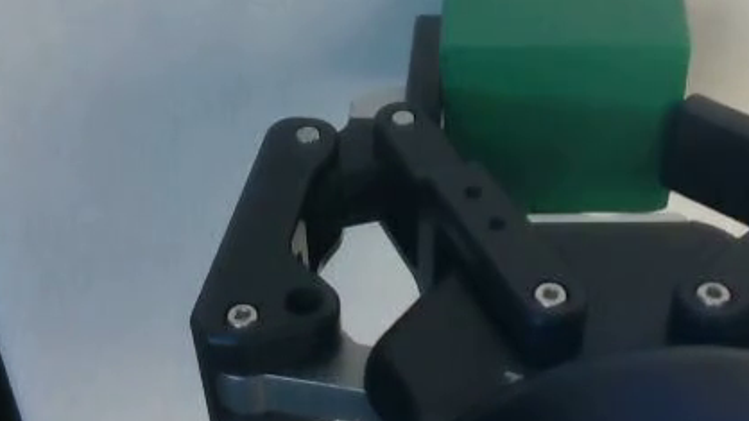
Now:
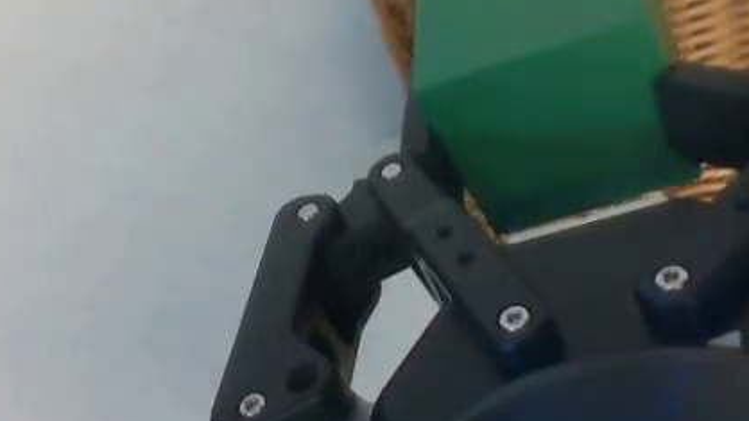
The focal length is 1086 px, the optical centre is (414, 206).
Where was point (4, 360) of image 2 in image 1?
out of view
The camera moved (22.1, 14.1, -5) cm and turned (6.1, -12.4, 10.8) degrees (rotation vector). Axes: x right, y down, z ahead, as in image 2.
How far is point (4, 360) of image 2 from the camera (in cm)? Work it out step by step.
Same point in image 1: out of view, so can't triangulate
Depth: about 52.4 cm
